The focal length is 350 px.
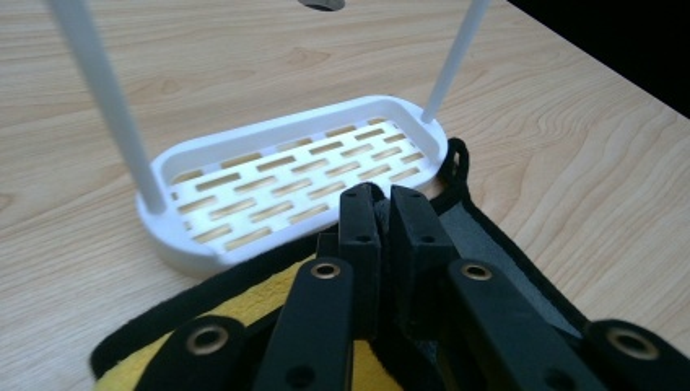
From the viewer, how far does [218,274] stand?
0.466 ft

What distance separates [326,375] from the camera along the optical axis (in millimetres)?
48

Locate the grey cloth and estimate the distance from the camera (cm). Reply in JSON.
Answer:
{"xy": [497, 251], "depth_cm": 19.1}

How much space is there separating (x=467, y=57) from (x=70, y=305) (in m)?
0.341

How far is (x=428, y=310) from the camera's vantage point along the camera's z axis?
80mm

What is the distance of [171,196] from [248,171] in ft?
0.125

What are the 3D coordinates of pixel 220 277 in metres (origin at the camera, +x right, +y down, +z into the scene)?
(-0.048, 0.032, 0.138)

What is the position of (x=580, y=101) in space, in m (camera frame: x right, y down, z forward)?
(0.216, -0.085, 0.319)

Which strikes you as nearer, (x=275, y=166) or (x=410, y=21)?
(x=275, y=166)

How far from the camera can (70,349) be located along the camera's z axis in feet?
0.430

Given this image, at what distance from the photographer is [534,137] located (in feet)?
0.892

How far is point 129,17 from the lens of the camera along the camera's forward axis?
0.876ft

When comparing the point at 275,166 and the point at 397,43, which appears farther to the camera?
the point at 397,43

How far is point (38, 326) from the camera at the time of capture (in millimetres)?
134

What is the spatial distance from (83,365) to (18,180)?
0.101 m

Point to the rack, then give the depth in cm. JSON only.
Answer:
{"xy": [285, 178], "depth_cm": 18.5}

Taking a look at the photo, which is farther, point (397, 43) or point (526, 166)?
point (397, 43)

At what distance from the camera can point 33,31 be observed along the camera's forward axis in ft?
0.769

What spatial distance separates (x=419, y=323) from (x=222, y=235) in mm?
106
